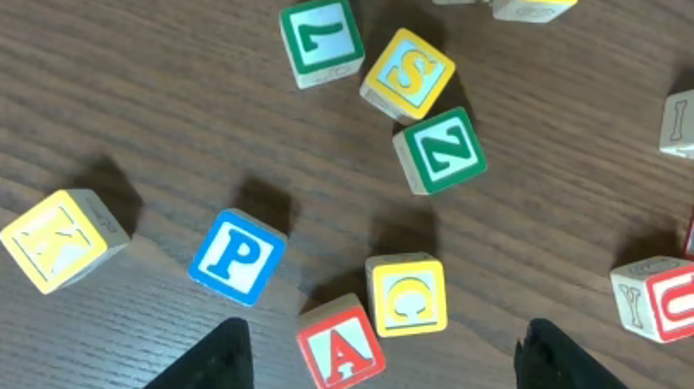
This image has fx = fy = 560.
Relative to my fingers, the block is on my left.
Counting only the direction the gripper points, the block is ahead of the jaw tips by 3.9 inches.
